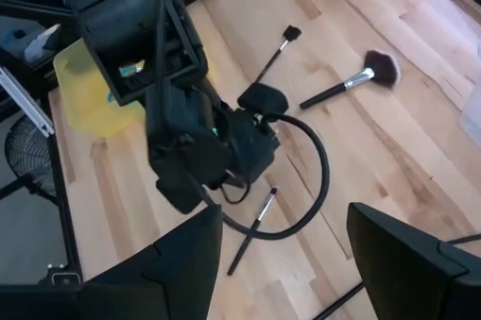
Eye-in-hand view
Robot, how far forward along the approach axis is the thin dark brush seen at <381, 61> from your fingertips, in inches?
15.2 inches.
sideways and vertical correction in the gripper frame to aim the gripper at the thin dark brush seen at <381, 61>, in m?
Right: 0.165 metres, then up: 0.045 metres.
